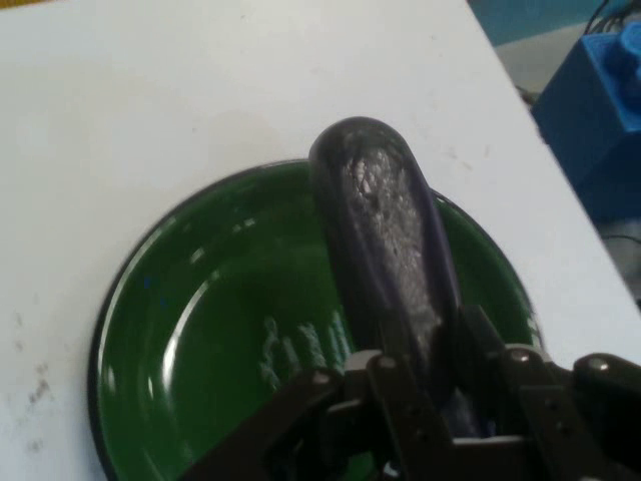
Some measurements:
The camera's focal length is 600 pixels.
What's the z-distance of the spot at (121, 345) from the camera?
Around 29 cm.

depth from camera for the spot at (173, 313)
About 31 cm.

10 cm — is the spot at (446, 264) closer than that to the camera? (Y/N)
N

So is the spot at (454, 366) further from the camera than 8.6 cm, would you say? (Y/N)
Y

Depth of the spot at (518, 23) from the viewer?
122 cm from the camera.

